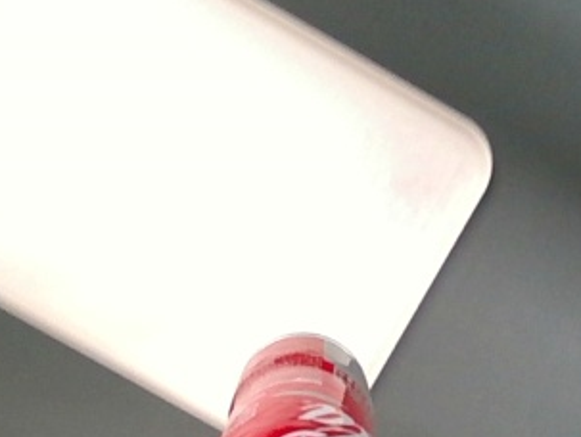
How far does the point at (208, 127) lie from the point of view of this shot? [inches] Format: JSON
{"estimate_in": 20.7}
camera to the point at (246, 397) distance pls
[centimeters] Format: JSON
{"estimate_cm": 21.7}
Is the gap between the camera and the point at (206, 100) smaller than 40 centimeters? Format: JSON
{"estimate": false}
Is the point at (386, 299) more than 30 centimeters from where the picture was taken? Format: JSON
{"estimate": true}
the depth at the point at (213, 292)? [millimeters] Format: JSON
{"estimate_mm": 521}
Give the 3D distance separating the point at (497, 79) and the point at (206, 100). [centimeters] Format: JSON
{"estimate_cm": 20.2}
